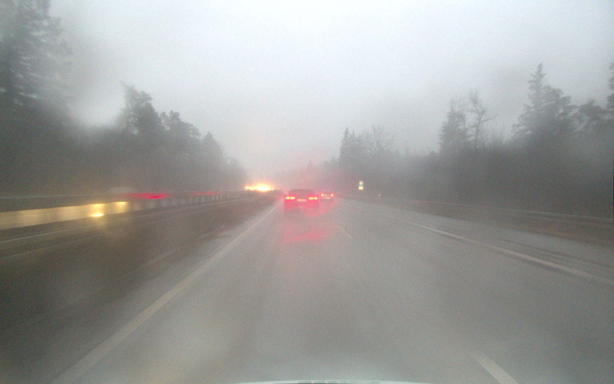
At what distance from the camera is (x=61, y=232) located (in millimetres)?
8241

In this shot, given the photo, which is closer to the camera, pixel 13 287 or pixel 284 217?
pixel 13 287

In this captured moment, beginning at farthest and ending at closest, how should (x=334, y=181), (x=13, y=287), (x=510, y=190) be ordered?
(x=334, y=181)
(x=510, y=190)
(x=13, y=287)

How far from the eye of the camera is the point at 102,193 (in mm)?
10235

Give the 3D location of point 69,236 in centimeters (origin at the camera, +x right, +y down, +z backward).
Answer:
(-384, 71, -818)

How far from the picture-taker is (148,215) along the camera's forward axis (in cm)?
1377

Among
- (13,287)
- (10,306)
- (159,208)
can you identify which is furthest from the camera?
(159,208)

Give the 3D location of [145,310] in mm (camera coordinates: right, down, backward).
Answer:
(-2047, 1432, -6357)

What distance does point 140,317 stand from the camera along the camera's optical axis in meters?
6.19

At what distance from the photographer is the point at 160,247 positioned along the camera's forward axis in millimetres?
11323

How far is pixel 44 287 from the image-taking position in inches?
243

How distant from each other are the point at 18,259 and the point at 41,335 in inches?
64.2

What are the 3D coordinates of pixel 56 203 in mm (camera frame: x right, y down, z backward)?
(-4067, 218, -8224)

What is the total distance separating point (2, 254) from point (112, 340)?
2134 mm

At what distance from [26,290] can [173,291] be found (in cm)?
241

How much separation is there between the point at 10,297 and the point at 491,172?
34198 mm

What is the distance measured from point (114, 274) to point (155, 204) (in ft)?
19.5

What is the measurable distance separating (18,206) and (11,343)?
8.80 feet

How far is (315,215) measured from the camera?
25721mm

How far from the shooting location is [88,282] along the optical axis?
7294mm

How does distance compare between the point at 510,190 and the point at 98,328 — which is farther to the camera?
the point at 510,190

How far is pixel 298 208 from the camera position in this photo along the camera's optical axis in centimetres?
2562

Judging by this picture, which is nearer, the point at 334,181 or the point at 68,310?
the point at 68,310
